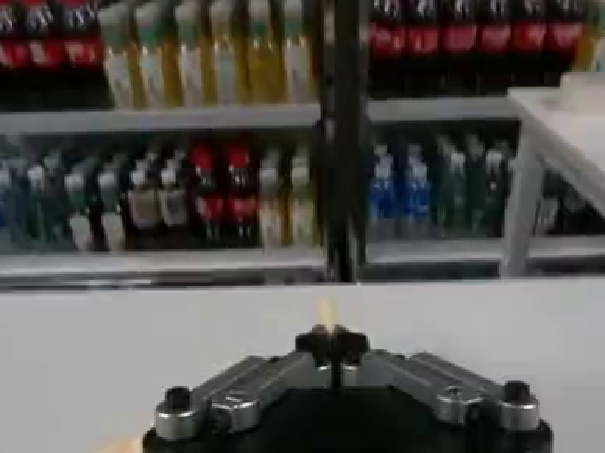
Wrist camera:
The spot at pixel (512, 17) or the spot at pixel (219, 240), farther from camera?
Answer: the spot at pixel (219, 240)
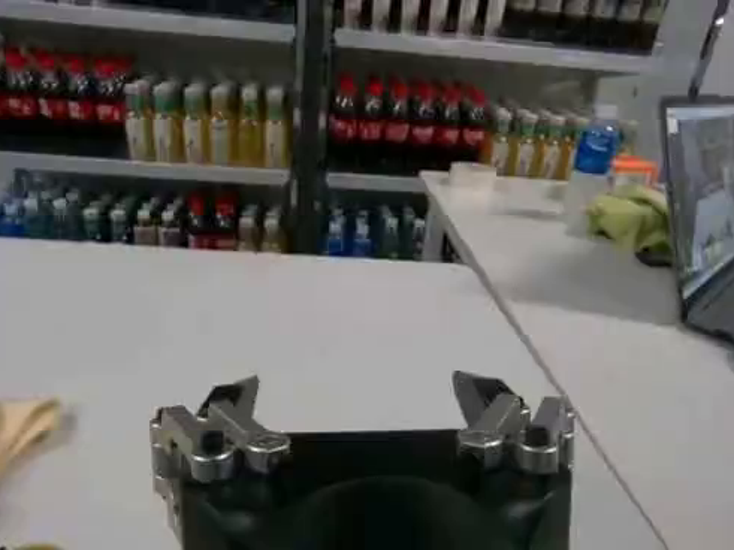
The spot at pixel (103, 73) or the spot at pixel (506, 96), farther from camera?
Answer: the spot at pixel (506, 96)
